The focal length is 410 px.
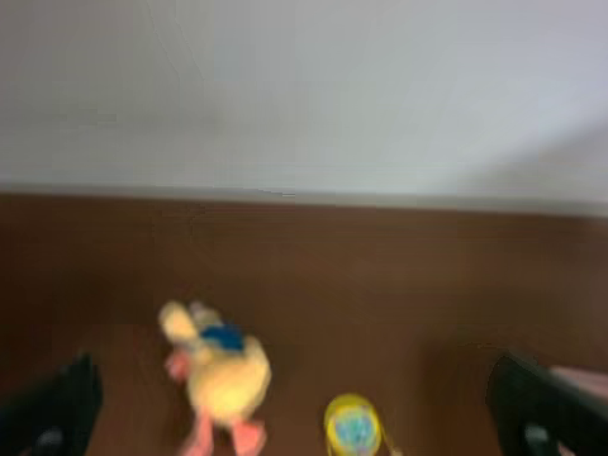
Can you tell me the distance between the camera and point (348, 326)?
18.67 inches

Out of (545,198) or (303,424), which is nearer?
(303,424)

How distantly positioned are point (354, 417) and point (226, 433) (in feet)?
0.404

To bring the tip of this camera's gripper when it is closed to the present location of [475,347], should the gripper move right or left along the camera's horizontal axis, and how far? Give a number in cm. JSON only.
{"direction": "right", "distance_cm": 19.2}

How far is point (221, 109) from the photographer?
538 mm

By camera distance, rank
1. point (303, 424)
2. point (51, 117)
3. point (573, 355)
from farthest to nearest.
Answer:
point (51, 117) → point (573, 355) → point (303, 424)

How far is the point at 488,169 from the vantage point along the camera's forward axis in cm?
57.9

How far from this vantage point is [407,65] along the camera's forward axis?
0.486m

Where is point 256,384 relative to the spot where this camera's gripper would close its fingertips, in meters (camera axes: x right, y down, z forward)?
(-0.042, 0.111, 0.285)

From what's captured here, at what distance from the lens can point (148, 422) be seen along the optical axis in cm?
39.6

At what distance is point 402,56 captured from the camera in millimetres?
479

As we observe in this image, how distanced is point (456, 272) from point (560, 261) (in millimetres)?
144

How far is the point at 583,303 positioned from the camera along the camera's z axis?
497 mm

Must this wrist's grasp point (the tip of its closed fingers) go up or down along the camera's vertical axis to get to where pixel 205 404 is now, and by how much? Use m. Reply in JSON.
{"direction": "down", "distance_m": 0.124}

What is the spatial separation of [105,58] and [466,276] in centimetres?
52.7

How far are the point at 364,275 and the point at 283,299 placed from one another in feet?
0.357

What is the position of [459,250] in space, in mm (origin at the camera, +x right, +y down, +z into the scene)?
(210, 30, 559)

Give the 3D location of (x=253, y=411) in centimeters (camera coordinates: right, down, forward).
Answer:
(-5.0, 18.1, 40.5)

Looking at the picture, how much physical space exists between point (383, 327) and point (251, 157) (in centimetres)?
29.4

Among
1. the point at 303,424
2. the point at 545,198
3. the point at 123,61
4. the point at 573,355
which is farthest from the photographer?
the point at 545,198

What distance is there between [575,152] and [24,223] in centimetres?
78.2

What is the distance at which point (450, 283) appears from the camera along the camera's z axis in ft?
1.706

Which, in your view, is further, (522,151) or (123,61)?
(522,151)

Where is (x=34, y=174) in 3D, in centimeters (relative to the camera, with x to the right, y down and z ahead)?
(-41.8, -8.4, 62.7)

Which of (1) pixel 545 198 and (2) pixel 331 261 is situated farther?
(1) pixel 545 198

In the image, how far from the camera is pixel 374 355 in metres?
0.450

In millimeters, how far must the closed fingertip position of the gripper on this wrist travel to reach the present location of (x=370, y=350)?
380
